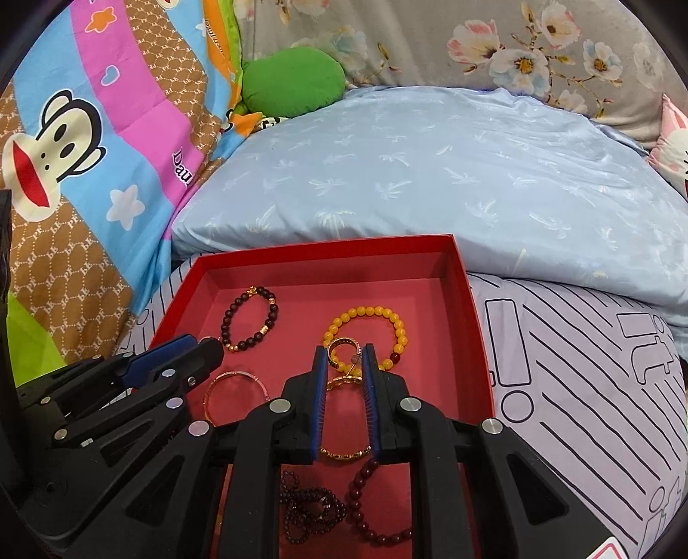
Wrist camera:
deeper of point 408,297 and point 167,356	point 408,297
camera-to-point 486,126 distance	0.414 m
point 238,284 depth (from camera)	0.258 m
